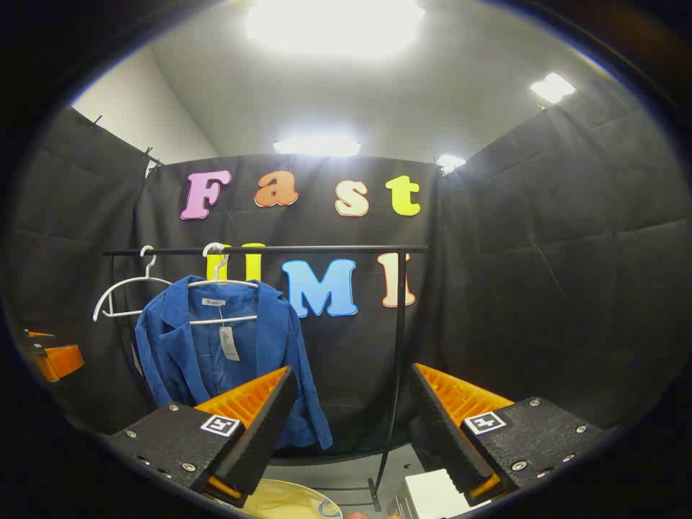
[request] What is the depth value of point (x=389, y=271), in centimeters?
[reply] 111.1
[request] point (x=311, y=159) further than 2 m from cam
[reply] no
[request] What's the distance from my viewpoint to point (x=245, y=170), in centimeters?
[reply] 109.8
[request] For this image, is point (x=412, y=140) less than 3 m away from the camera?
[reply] yes
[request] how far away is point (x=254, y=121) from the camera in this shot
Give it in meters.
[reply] 1.988
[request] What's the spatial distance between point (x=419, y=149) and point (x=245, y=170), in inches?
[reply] 88.3
